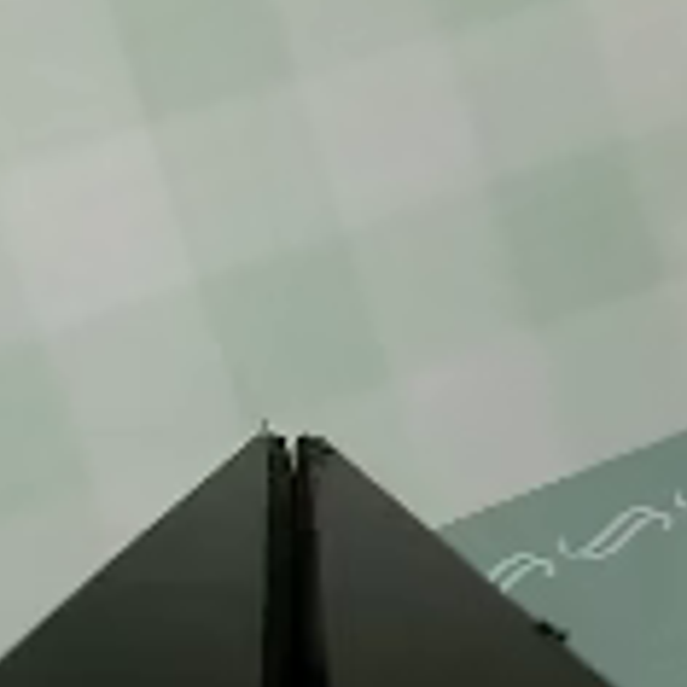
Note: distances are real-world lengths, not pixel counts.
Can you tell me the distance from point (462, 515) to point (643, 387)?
59 mm

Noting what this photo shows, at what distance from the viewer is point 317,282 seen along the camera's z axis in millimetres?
346

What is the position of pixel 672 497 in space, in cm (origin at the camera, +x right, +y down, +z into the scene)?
(8.6, 4.0, 37.1)

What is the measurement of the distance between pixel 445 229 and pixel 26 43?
11.3 centimetres

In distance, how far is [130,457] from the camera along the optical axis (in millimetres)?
337

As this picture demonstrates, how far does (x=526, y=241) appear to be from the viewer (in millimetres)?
360

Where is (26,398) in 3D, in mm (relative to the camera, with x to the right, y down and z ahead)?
(-75, 13, 330)

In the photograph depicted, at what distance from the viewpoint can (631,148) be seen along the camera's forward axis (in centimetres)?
36.6

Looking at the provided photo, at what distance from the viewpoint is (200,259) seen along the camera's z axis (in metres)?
0.339

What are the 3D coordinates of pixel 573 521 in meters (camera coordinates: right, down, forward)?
(0.059, 0.046, 0.364)

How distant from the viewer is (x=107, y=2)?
0.331 meters

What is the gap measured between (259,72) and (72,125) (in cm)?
4.7

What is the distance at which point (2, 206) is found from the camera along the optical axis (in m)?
0.327

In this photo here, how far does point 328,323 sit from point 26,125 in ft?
0.287

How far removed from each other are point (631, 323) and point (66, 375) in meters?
0.146

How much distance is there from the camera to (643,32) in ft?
1.199

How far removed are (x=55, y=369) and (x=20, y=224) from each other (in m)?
0.035

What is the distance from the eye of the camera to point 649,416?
0.369 meters
